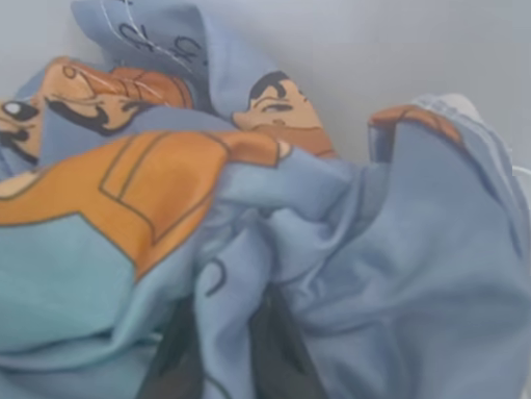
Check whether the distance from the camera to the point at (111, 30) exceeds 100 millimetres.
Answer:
yes
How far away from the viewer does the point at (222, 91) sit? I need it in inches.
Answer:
It's 4.8 inches away.
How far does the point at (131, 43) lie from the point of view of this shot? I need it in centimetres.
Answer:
Looks like 13.6 centimetres.
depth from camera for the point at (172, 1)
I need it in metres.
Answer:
It's 0.134 metres away.
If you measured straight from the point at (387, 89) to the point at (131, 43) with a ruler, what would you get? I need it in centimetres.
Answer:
The distance is about 10.0 centimetres.
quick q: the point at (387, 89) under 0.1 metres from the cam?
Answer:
no
